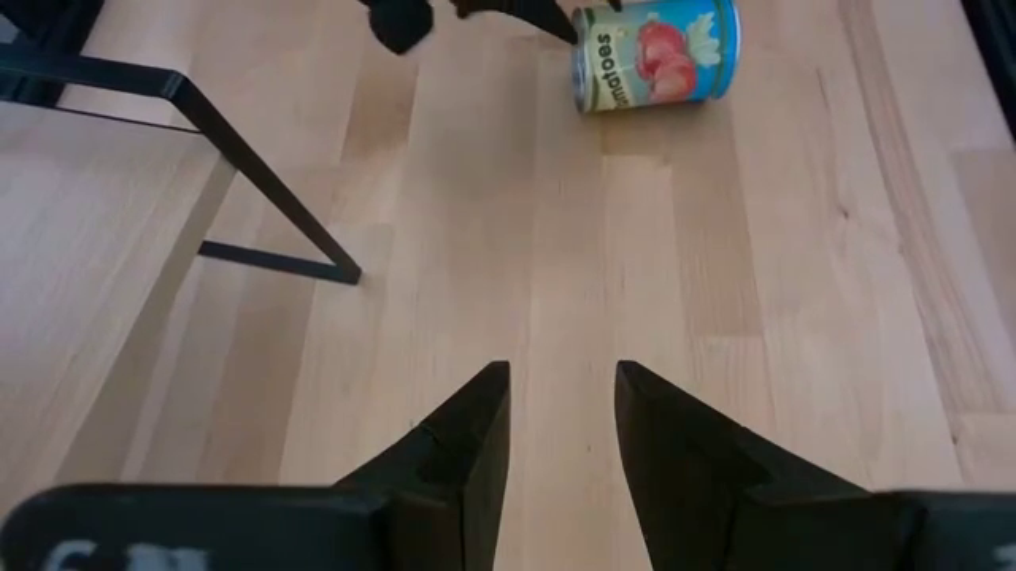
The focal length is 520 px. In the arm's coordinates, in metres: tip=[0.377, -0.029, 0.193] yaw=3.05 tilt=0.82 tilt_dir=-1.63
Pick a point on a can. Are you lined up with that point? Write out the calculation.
Can: at (658, 49)
Where the gripper would land if it went straight down: (543, 485)
Error right in the image ≈ 0.077 m
Error up in the image ≈ 0.246 m
Image right, in the arm's axes = (cos(yaw), sin(yaw)) = (cos(3.05), sin(3.05)) = (-0.996, 0.091)
Image up, in the arm's axes = (-sin(yaw), cos(yaw)) = (-0.091, -0.996)
Move = error right × image right + error up × image up = 0.077 × (-0.996, 0.091) + 0.246 × (-0.091, -0.996) = (-0.099, -0.238) m
Target = tip + move = (0.377, -0.029) + (-0.099, -0.238) = (0.278, -0.267) m
Length of the move = √((-0.099)² + (-0.238)²) = 0.258 m
Lined up (within 0.02 m)? 0.258 ≥ 0.02, so no
